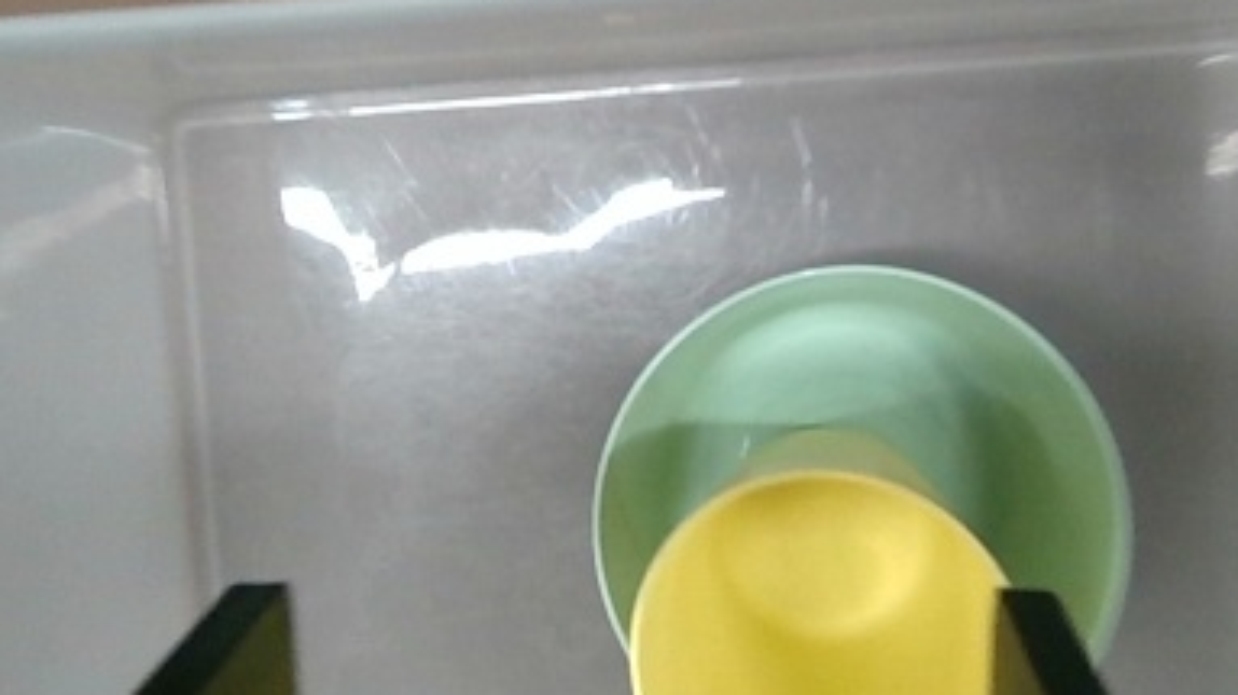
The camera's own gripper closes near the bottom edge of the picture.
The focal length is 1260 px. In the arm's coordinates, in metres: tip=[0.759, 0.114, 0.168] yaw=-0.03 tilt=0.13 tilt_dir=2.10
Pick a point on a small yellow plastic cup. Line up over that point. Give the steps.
Small yellow plastic cup: at (809, 644)
Spot straight below the gripper: (700, 519)
Offset right in the picture ≈ 0.020 m
Offset up in the picture ≈ -0.043 m
Picture right, in the arm's axes = (cos(yaw), sin(yaw)) = (cos(-0.03), sin(-0.03)) = (1.000, -0.030)
Picture up, in the arm's axes = (-sin(yaw), cos(yaw)) = (0.030, 1.000)
Move = offset right * picture right + offset up * picture up = 0.020 * (1.000, -0.030) + (-0.043) * (0.030, 1.000) = (0.019, -0.044) m
Goal = tip + move = (0.759, 0.114) + (0.019, -0.044) = (0.778, 0.070) m
Distance to move = sqrt(0.019^2 + (-0.044)^2) = 0.048 m
Lined up before the move (within 0.02 m)? 0.048 >= 0.02, so no
